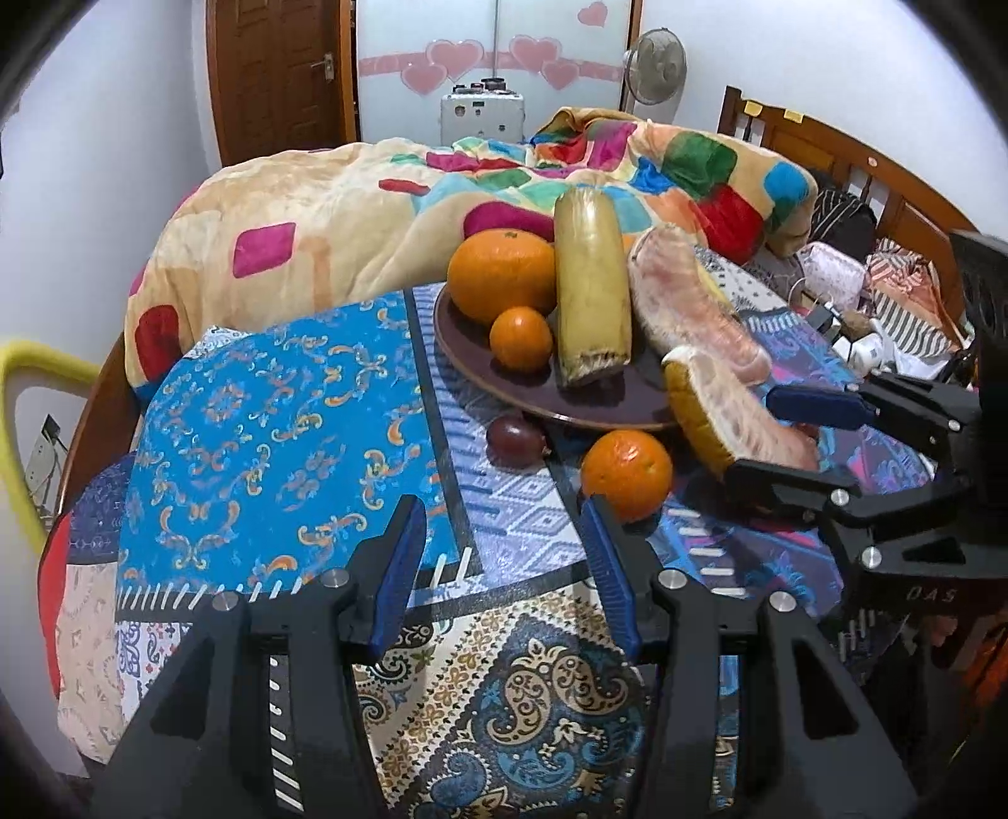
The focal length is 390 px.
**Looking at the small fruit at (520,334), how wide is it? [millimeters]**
It measures about 31 mm.

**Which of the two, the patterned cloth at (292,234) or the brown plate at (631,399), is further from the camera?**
The patterned cloth is further.

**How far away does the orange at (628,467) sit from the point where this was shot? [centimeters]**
It's roughly 13.4 cm from the lens.

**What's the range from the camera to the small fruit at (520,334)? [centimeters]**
18.1 cm, roughly.

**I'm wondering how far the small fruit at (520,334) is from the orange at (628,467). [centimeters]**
Around 8.2 cm.

